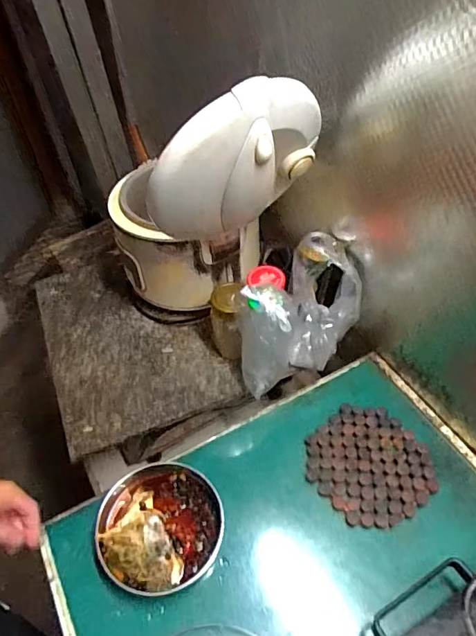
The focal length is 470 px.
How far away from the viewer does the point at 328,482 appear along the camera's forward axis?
0.663 m

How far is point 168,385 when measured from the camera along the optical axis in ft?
2.662

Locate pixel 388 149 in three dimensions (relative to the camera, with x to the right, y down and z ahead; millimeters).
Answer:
(238, -266, 743)

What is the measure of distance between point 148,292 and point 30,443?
1.226 meters

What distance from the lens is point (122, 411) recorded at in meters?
0.791

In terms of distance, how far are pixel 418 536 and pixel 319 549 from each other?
0.434 feet

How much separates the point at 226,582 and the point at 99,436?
11.80 inches

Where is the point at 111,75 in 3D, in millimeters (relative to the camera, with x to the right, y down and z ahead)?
(-372, -711, 1375)

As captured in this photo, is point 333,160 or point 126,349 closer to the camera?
point 333,160

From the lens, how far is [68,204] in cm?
202.9

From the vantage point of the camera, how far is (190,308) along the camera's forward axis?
2.913ft

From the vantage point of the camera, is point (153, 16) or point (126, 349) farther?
point (153, 16)

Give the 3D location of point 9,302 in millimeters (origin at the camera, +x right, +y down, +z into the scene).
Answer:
(-983, -67, 2017)

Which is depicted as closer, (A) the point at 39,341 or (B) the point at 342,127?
(B) the point at 342,127

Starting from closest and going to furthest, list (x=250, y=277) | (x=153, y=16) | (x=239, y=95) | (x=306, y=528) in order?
(x=239, y=95) < (x=306, y=528) < (x=250, y=277) < (x=153, y=16)

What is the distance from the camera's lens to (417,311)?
2.564 feet

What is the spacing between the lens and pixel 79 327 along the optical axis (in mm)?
909

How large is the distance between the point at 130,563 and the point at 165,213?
0.461m

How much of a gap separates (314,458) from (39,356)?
5.127ft

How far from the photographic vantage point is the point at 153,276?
2.761 ft

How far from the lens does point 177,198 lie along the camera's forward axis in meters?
0.625

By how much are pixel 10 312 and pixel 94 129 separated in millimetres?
886

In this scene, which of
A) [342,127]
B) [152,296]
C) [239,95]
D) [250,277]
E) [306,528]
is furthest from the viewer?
[152,296]
